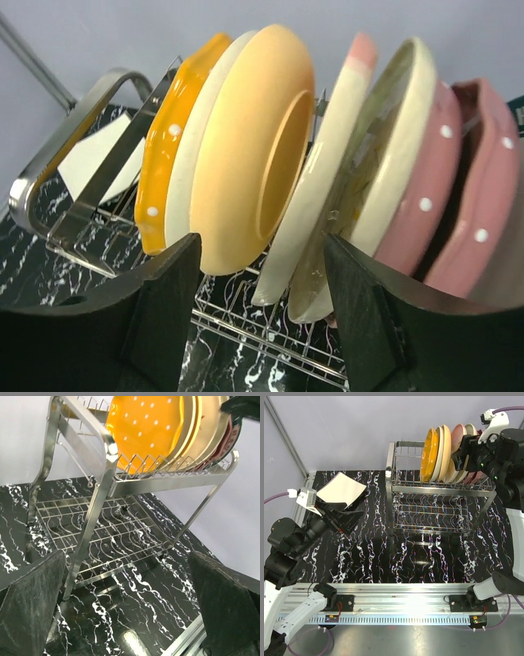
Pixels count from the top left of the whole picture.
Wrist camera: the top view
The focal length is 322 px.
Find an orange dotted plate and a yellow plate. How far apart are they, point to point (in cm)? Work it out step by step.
Orange dotted plate: pixel (168, 139), depth ≈ 18.7 cm
Yellow plate: pixel (245, 155), depth ≈ 17.8 cm
Offset in the image plane ≈ 4.7 cm
Depth offset = 18.7 - 17.8 = 0.9 cm
Total distance = √(offset in the image plane² + depth offset²) = √(4.7² + 0.9²) = 4.8 cm
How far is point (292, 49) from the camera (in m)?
0.206
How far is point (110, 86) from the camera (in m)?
0.317
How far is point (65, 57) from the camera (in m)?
0.771
